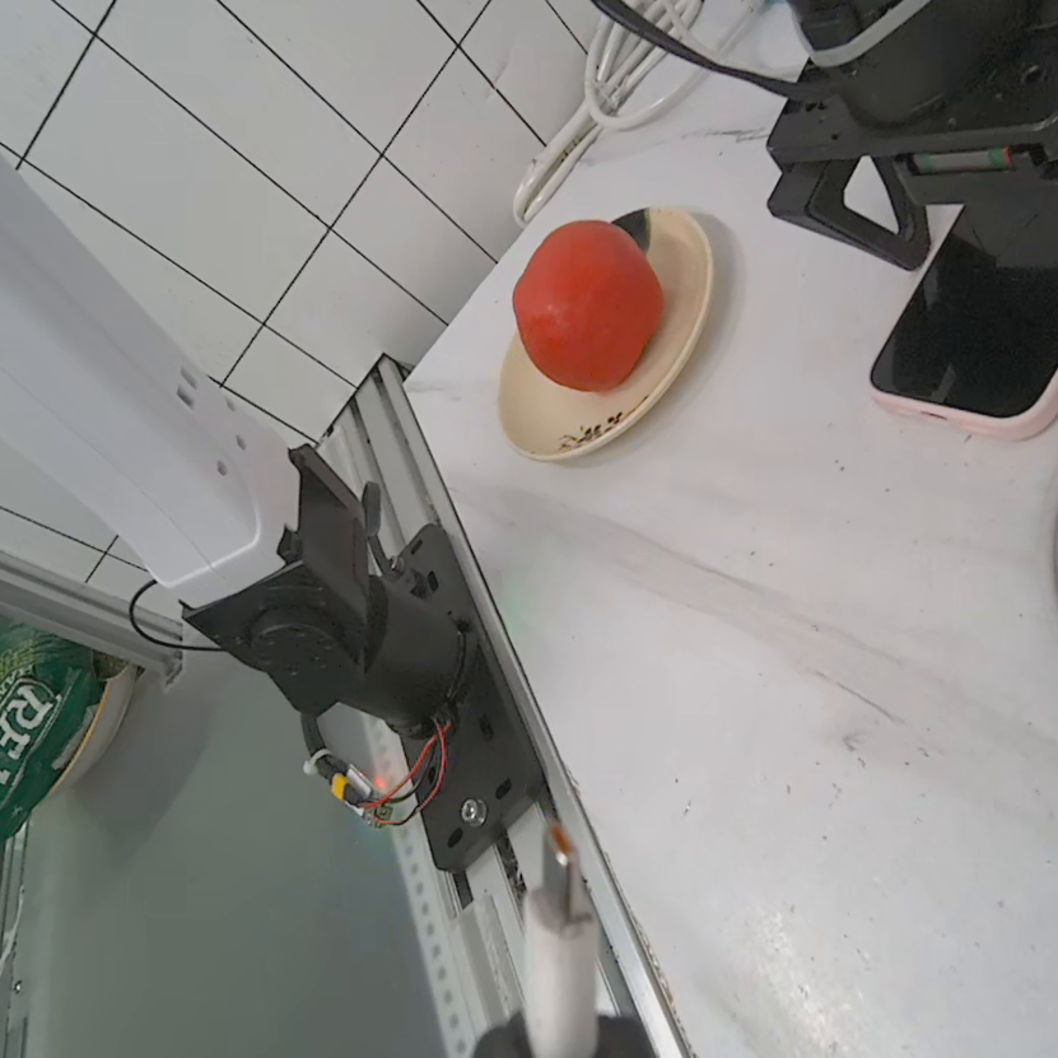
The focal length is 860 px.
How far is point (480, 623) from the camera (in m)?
0.467
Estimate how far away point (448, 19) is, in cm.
57.5
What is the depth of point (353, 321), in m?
0.669
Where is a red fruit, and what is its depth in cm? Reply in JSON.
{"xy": [590, 289], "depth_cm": 43.0}
